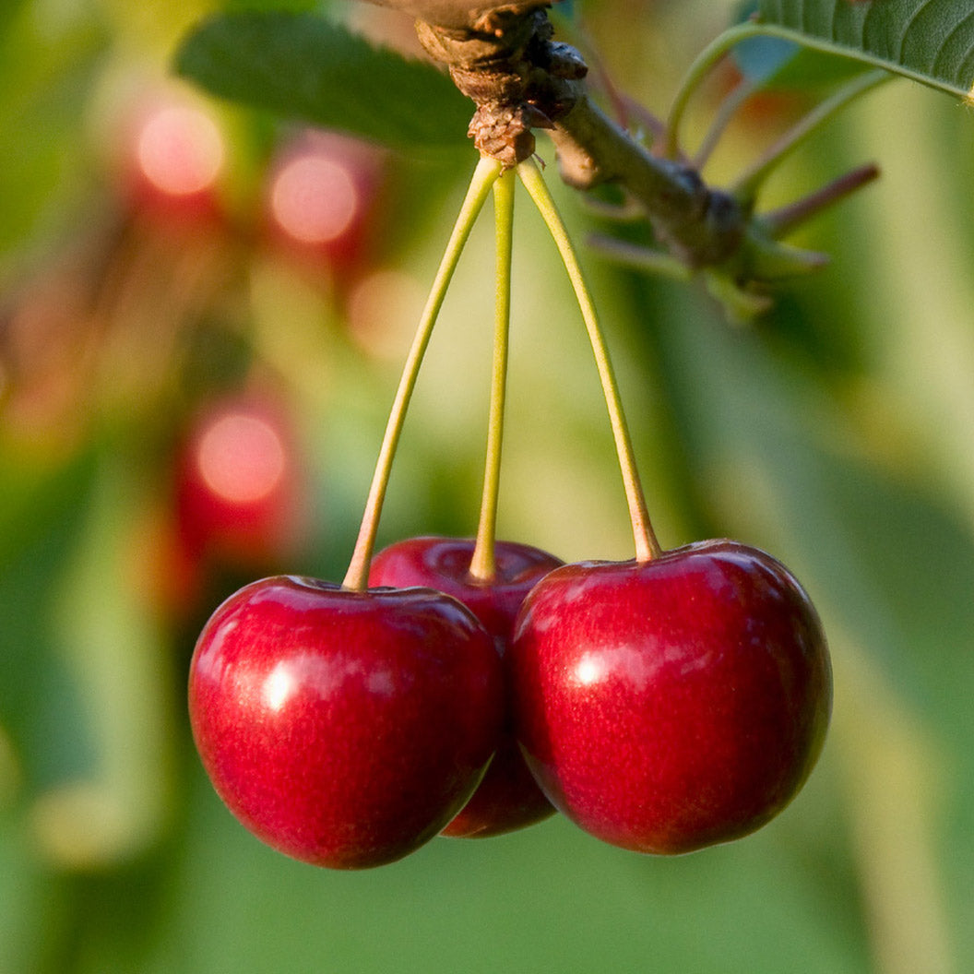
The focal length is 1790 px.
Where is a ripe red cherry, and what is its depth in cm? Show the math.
Location: (671, 693)
Opposite edges: (516, 722), (828, 666)
Size in pixels = √((828 − 516)² + (722 − 666)²) = 317 px
Physical size ≈ 2.3 cm
Distance = focal length × physical size ÷ size in pixels = 1790 × 2.3 ÷ 317 = 13.0 cm
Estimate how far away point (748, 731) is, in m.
0.13
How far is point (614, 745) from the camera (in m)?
0.13
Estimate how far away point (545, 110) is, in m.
0.13
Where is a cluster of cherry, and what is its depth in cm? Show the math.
Location: (510, 666)
Opposite edges: (189, 691), (822, 642)
Size in pixels = √((822 − 189)² + (691 − 642)²) = 635 px
Physical size ≈ 4.7 cm
Distance = focal length × physical size ÷ size in pixels = 1790 × 4.7 ÷ 635 = 13.2 cm
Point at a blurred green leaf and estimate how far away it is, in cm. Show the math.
Location: (325, 79)
Opposite edges: (187, 38), (468, 120)
Size in pixels = √((468 − 187)² + (120 − 38)²) = 293 px
Physical size ≈ 2.6 cm
Distance = focal length × physical size ÷ size in pixels = 1790 × 2.6 ÷ 293 = 15.9 cm
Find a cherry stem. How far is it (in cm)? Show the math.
Location: (412, 371)
Opposite edges: (345, 587), (485, 158)
Size in pixels = √((485 − 345)² + (587 − 158)²) = 451 px
Physical size ≈ 3.5 cm
Distance = focal length × physical size ÷ size in pixels = 1790 × 3.5 ÷ 451 = 13.9 cm
